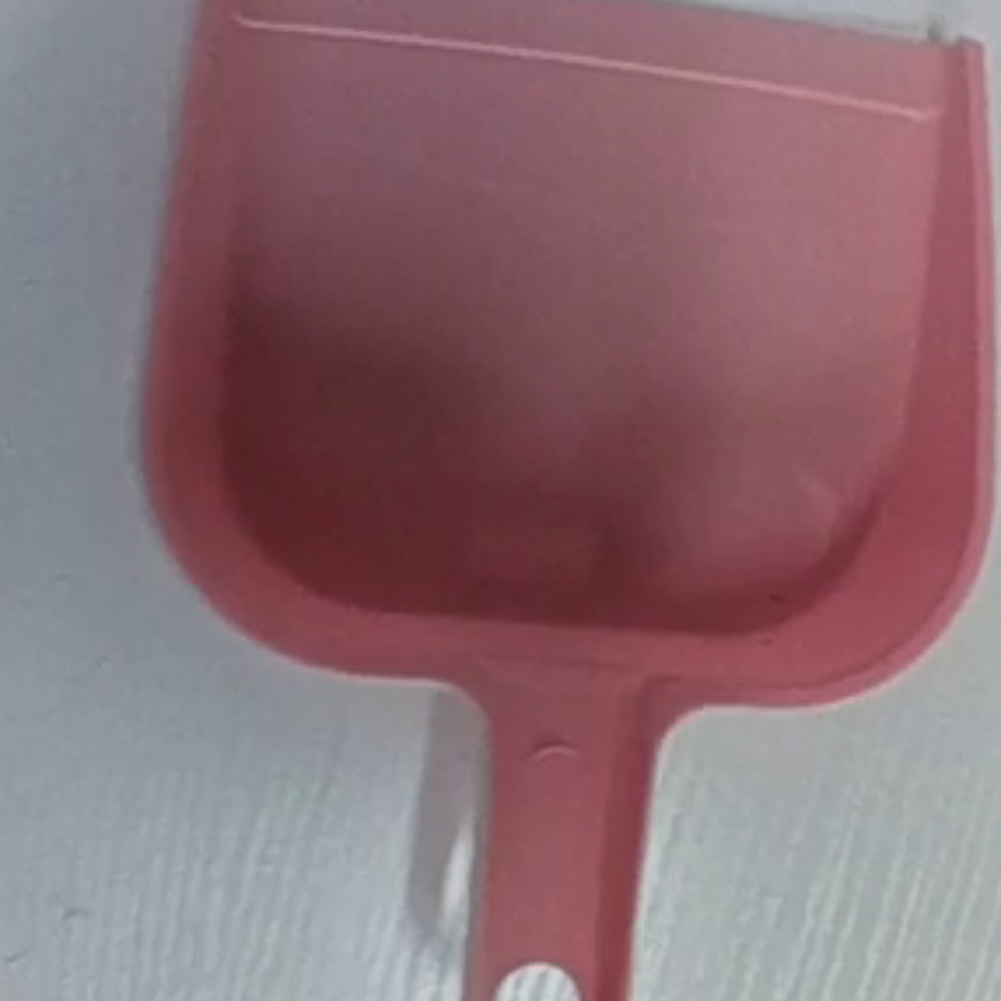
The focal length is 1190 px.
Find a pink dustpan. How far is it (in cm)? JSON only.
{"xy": [572, 376], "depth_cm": 20.3}
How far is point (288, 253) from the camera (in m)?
0.198
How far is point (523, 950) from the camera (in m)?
0.201
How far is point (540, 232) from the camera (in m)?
0.203
